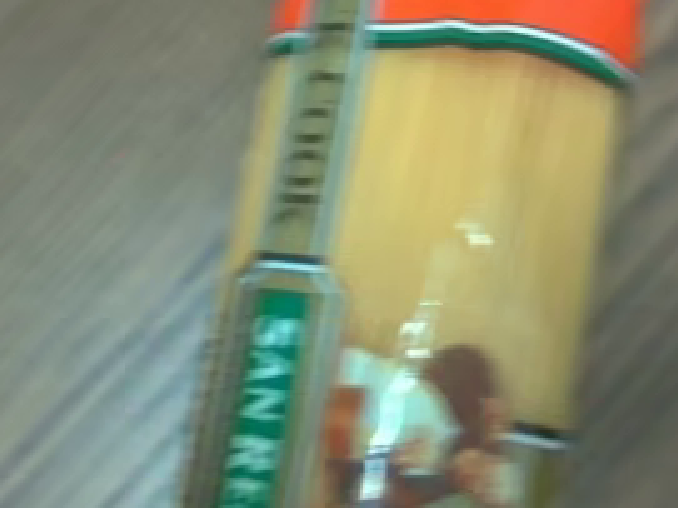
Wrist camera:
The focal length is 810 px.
The 3D distance between the surface at (384, 436) and the surface at (186, 449) comes to 65 mm.
The 3D distance between the surface at (581, 251) and the surface at (386, 103) comes to 50 mm.
The 3D distance between the surface at (481, 421) and the surface at (166, 103) comes to 117 mm.
Comparing the surface at (166, 103) with the surface at (581, 251), the object at greater depth is the surface at (166, 103).
The distance between the camera and the surface at (396, 38) comes out to 175 mm.
